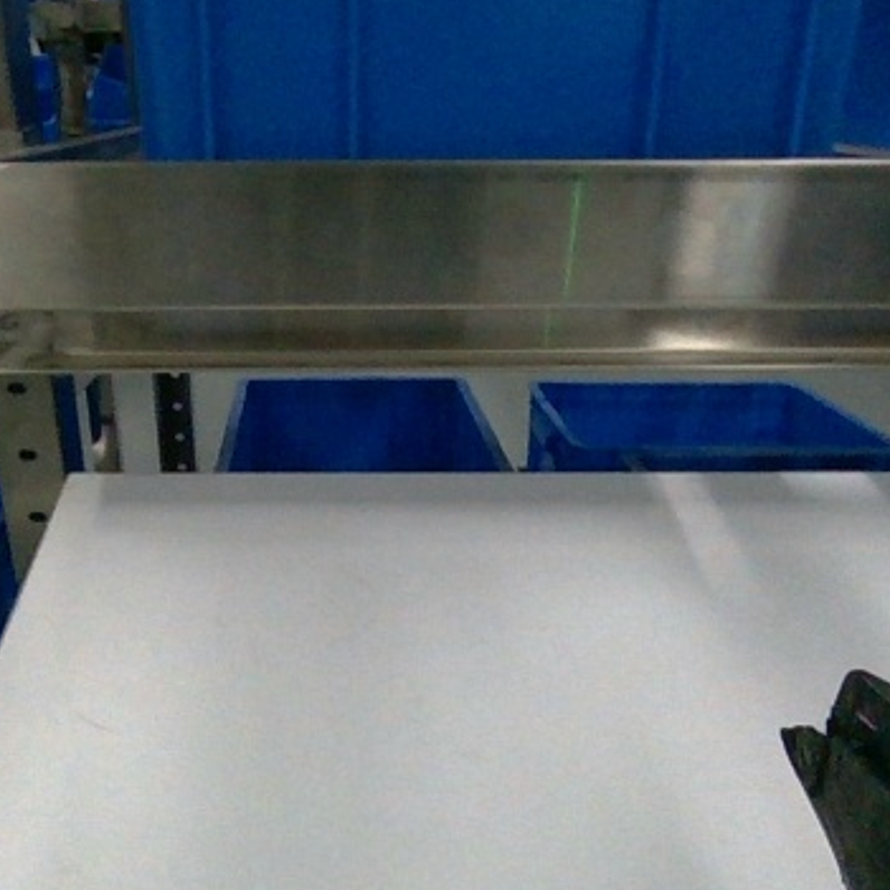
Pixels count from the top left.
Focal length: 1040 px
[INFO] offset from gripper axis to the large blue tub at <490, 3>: Right: 0.073m, up: 0.026m.
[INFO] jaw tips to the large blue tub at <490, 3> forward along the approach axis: 0.428m.
